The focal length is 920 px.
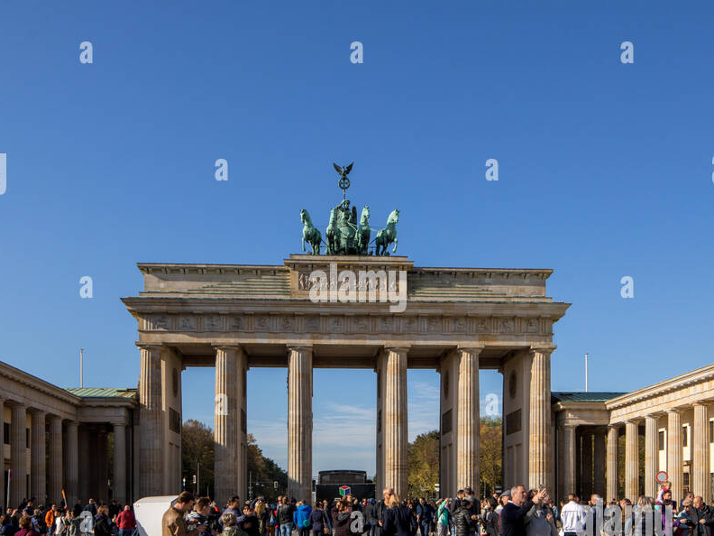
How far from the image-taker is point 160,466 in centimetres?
5458

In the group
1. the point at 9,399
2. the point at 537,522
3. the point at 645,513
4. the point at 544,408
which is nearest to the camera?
the point at 537,522

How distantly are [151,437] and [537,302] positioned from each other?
24764 millimetres

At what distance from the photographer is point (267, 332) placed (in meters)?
56.4

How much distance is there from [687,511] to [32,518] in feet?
49.0

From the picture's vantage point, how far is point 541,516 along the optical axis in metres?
13.7

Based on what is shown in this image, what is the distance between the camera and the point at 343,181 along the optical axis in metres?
64.1

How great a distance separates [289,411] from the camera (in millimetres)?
56037

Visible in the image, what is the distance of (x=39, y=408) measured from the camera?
170 feet

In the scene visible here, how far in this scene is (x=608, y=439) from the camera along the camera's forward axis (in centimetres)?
6144

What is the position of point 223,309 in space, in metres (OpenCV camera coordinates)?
(-8.13, 2.50, 56.00)

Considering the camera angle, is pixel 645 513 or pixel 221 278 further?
pixel 221 278

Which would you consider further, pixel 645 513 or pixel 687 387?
pixel 687 387

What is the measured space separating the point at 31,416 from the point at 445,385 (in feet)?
88.6

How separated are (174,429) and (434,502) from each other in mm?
18104

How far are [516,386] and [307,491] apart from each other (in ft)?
52.6

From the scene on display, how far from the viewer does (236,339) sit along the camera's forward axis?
5596 centimetres

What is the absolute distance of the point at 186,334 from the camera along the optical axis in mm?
55959

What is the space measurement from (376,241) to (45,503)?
26.3 meters

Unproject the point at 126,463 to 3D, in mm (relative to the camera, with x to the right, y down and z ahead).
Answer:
(-14747, 12487, 58397)

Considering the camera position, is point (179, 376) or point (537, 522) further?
point (179, 376)

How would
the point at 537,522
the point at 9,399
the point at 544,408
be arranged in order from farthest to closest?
the point at 544,408
the point at 9,399
the point at 537,522

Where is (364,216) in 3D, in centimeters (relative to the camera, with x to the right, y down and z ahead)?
(51, -344, 6219)
